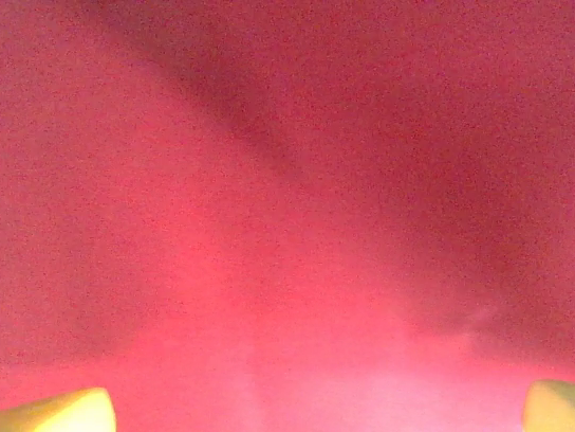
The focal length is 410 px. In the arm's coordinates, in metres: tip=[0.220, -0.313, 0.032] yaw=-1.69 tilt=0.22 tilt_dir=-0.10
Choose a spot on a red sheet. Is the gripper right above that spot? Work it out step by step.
Red sheet: at (313, 228)
Spot straight below the gripper: (316, 360)
Error right in the picture ~ 0.000 m
Error up in the picture ~ 0.037 m
Picture right, in the arm's axes = (cos(yaw), sin(yaw)) = (cos(-1.69), sin(-1.69)) = (-0.119, -0.993)
Picture up, in the arm's axes = (-sin(yaw), cos(yaw)) = (0.993, -0.119)
Move = error right * picture right + error up * picture up = 0.000 * (-0.119, -0.993) + 0.037 * (0.993, -0.119) = (0.037, -0.004) m
Goal = tip + move = (0.220, -0.313) + (0.037, -0.004) = (0.257, -0.317) m
Distance to move = sqrt(0.037**2 + (-0.004)**2) = 0.037 m
Lined up (within 0.02 m)? 0.037 >= 0.02, so no
